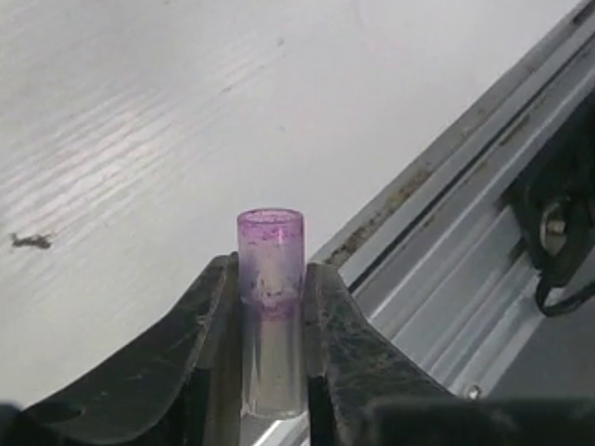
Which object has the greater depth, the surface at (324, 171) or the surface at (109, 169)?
The surface at (324, 171), it's more distant.
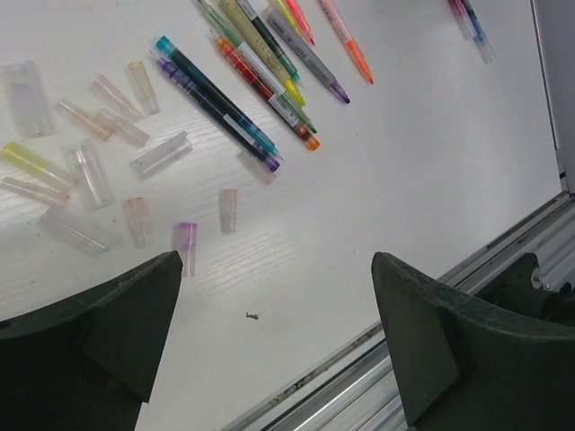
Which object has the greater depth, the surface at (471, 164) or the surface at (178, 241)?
The surface at (471, 164), it's more distant.
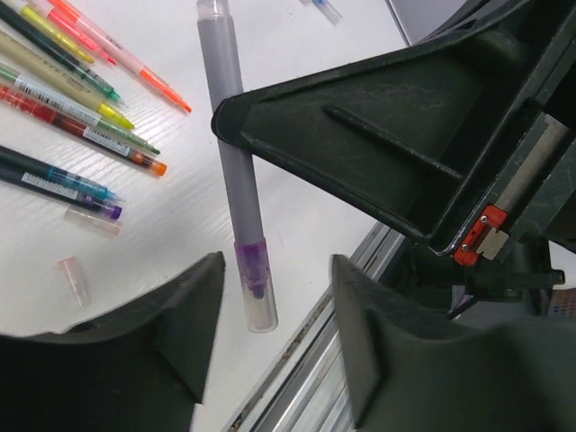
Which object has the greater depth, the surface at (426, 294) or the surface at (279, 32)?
The surface at (426, 294), it's more distant.
